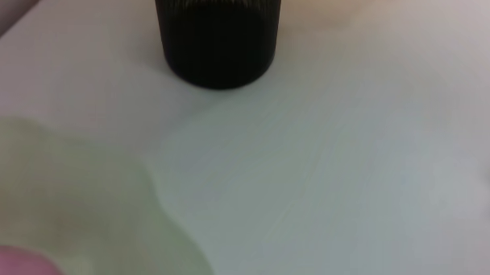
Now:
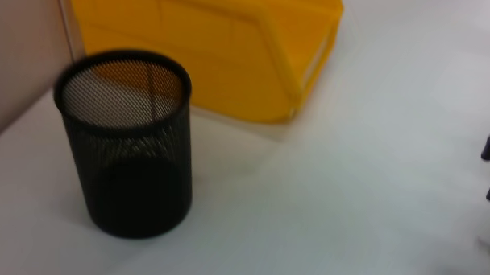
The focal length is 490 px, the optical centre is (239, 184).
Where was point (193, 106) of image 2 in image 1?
out of view
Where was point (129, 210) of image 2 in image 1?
[210, 55]
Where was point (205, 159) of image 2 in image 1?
[290, 8]
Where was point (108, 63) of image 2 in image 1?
out of view
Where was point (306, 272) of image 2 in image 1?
[395, 137]
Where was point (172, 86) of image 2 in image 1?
out of view
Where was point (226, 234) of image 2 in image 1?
[310, 91]
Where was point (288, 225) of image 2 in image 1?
[379, 86]
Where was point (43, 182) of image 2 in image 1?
[117, 23]
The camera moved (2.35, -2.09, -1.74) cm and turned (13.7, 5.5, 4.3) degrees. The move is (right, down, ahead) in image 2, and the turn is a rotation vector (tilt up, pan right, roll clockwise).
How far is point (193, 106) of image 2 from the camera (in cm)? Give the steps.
Same point in image 1: out of view, so can't triangulate
Depth ~ 46.1 cm
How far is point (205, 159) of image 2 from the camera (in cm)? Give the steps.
Same point in image 1: (290, 8)
Lens distortion: small
Without the rotation = (290, 8) rotated by (-13.7, -5.5, -4.3) degrees = (233, 131)
Parallax in x = 233 - 205 = 28 px
Pixels from centre = 233 - 239 = -6 px
Depth = (focal length * move right - pixels from centre * move ahead) / parallax = (490 * 2.35 - (-6) * (-1.74)) / 28 = (1151.5 - 10.44) / 28 = 1141.06 / 28 = 40.8 cm
